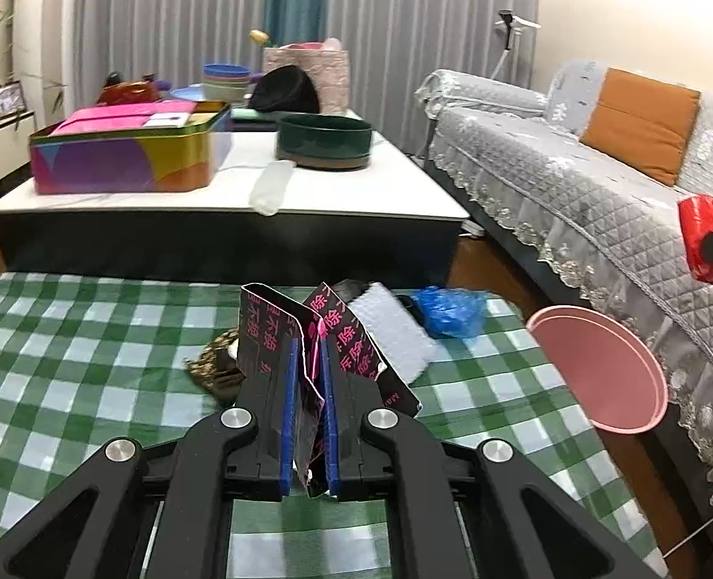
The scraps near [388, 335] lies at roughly 12.3 in from the camera.
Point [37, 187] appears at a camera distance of 12.7 in.
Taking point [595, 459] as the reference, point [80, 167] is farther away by 2.4 in.
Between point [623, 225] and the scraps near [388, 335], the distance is 27.8 in.
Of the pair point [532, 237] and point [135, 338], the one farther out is point [532, 237].
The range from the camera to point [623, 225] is 26.6 in.
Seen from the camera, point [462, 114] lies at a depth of 56.4 in.
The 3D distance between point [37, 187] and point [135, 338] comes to 9.7 in.
